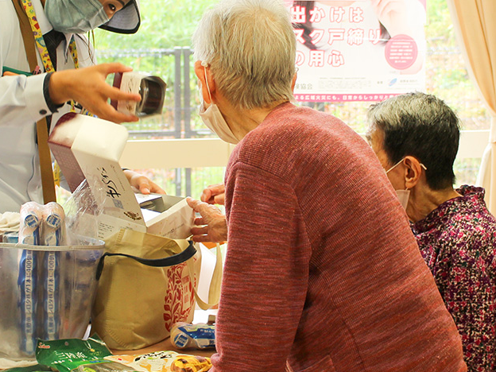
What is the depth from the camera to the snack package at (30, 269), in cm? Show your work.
Opposite edges: (31, 201), (24, 353)
Physical span across the line of sight ~ 27.7 cm
Apparent span = sqrt((31 - 24)**2 + (353 - 201)**2) = 152 px
Focal length ~ 730 px
Depth = focal length * physical span / apparent span = 730 * 27.7 / 152 = 133.0 cm
